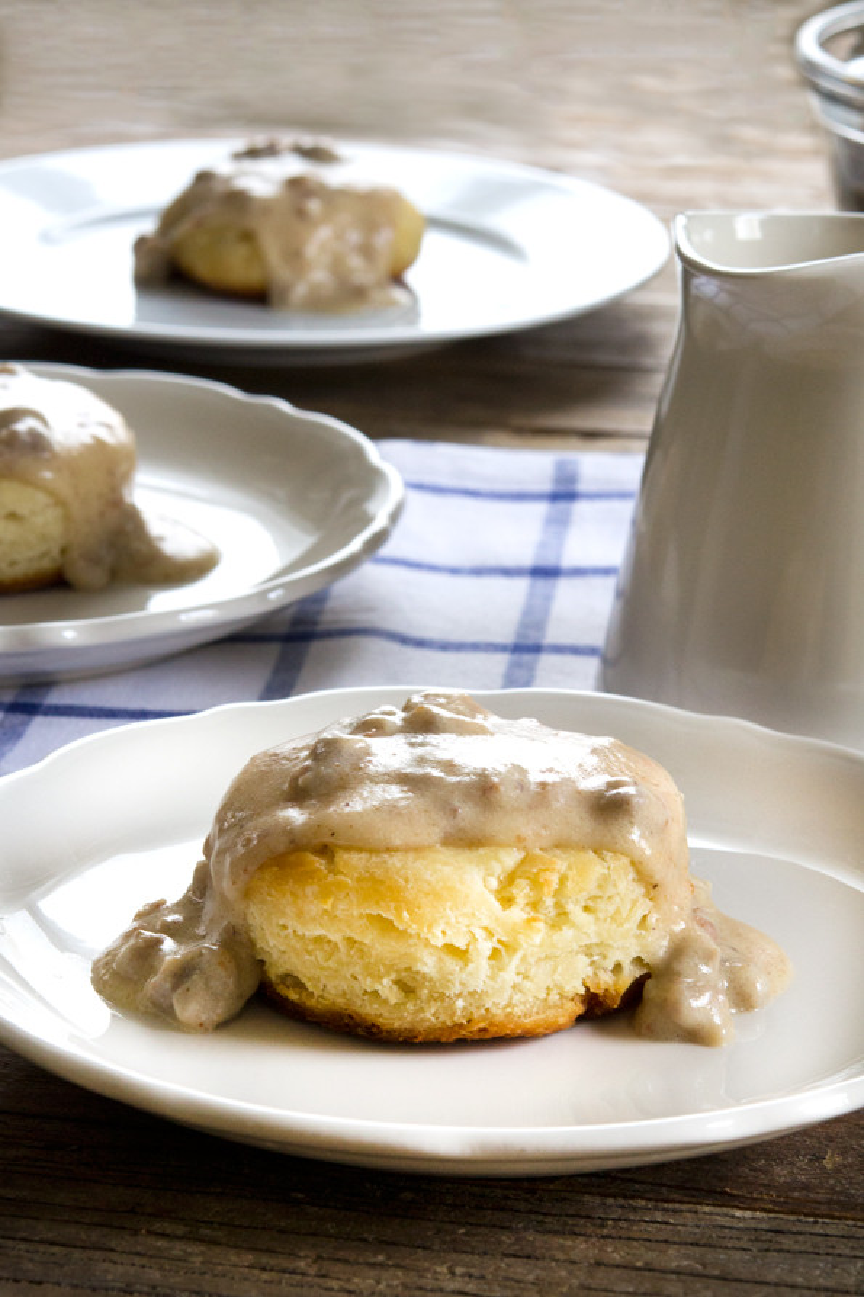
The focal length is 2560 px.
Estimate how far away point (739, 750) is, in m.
0.426
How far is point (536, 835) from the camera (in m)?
0.366
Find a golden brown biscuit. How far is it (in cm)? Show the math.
Pixel: (286, 231)
Edge pixels: (144, 237), (420, 237)
Apparent size = 420 − 144 = 276 px
True size ≈ 7.5 cm
Depth = focal length × true size ÷ apparent size = 2560 × 7.5 ÷ 276 = 69.6 cm
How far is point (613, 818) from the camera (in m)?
0.369
